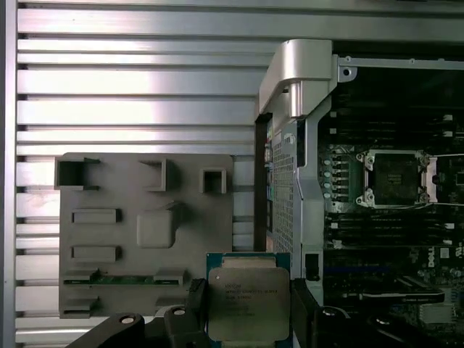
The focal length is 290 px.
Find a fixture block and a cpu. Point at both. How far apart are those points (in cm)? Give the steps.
Fixture block: at (145, 232), depth ≈ 22.8 cm
Cpu: at (249, 298), depth ≈ 14.9 cm
Gap across the image ≈ 8.0 cm
Depth gap = 22.8 − 14.9 = 7.9 cm
Total distance = √(gap across the image² + depth gap²) = √(8.0² + 7.9²) = 11.2 cm
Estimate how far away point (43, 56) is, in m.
0.37
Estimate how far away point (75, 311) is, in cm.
34.2
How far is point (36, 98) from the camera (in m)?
0.37
